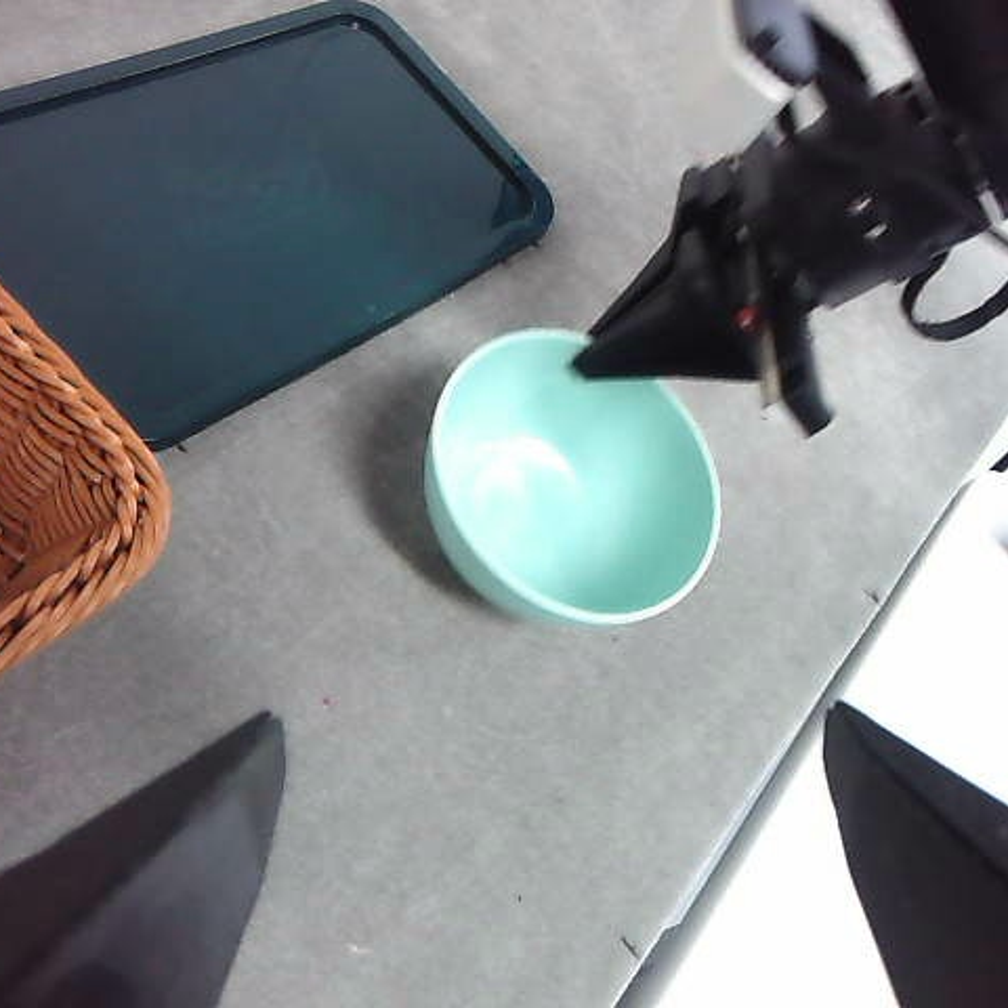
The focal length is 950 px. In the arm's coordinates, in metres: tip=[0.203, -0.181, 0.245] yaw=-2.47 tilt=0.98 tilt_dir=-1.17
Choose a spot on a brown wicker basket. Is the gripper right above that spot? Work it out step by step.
Brown wicker basket: pixel (17, 494)
Going straight down, the gripper lands at: (303, 968)
Error right in the picture ≈ -0.113 m
Error up in the picture ≈ 0.128 m
Picture right, in the arm's axes = (cos(yaw), sin(yaw)) = (cos(-2.47), sin(-2.47)) = (-0.783, -0.622)
Picture up, in the arm's axes = (-sin(yaw), cos(yaw)) = (0.622, -0.783)
Move = error right · picture right + error up · picture up = -0.113 · (-0.783, -0.622) + 0.128 · (0.622, -0.783) = (0.168, -0.030) m
New position = tip + move = (0.203, -0.181) + (0.168, -0.030) = (0.371, -0.211) m
Distance to move = √(0.168² + (-0.030)²) = 0.171 m
Lined up (within 0.02 m)? 0.171 ≥ 0.02, so no
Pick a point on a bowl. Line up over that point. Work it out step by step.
Bowl: pixel (572, 488)
Going straight down, the gripper lands at: (303, 968)
Error right in the picture ≈ 0.088 m
Error up in the picture ≈ 0.192 m
Picture right, in the arm's axes = (cos(yaw), sin(yaw)) = (cos(-2.47), sin(-2.47)) = (-0.783, -0.622)
Picture up, in the arm's axes = (-sin(yaw), cos(yaw)) = (0.622, -0.783)
Move = error right · picture right + error up · picture up = 0.088 · (-0.783, -0.622) + 0.192 · (0.622, -0.783) = (0.051, -0.205) m
New position = tip + move = (0.203, -0.181) + (0.051, -0.205) = (0.254, -0.386) m
Distance to move = √(0.051² + (-0.205)²) = 0.211 m
Lined up before moving (within 0.02 m)? 0.211 ≥ 0.02, so no
